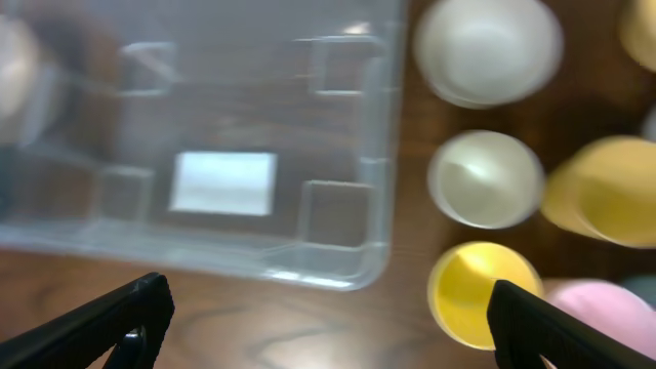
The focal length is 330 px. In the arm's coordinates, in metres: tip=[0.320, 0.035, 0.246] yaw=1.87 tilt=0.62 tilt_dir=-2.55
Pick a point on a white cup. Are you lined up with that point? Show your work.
White cup: at (485, 176)
Spot straight below the gripper: (364, 268)
Offset right in the picture ≈ 0.108 m
Offset up in the picture ≈ 0.081 m
Picture right, in the arm's axes = (cos(yaw), sin(yaw)) = (cos(1.87), sin(1.87)) = (-0.295, 0.956)
Picture up, in the arm's axes = (-sin(yaw), cos(yaw)) = (-0.956, -0.295)
Move = offset right * picture right + offset up * picture up = 0.108 * (-0.295, 0.956) + 0.081 * (-0.956, -0.295) = (-0.109, 0.079) m
Target = tip + move = (0.320, 0.035) + (-0.109, 0.079) = (0.211, 0.114) m
Distance to move = sqrt((-0.109)^2 + 0.079^2) = 0.135 m
Lined up (within 0.02 m)? 0.135 >= 0.02, so no
